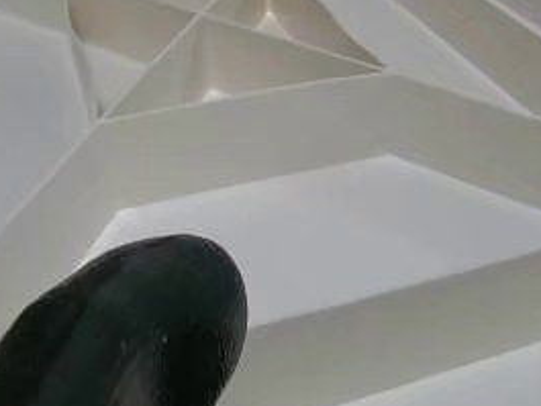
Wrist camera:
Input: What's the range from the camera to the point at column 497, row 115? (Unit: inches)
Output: approx. 9 in
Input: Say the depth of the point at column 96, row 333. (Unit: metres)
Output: approx. 0.07 m
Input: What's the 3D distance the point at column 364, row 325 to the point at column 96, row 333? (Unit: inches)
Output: approx. 3 in
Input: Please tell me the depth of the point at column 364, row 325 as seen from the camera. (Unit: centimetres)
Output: approx. 15 cm
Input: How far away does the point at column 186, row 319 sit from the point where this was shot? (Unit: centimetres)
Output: approx. 9 cm
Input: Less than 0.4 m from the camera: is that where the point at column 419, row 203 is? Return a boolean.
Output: true
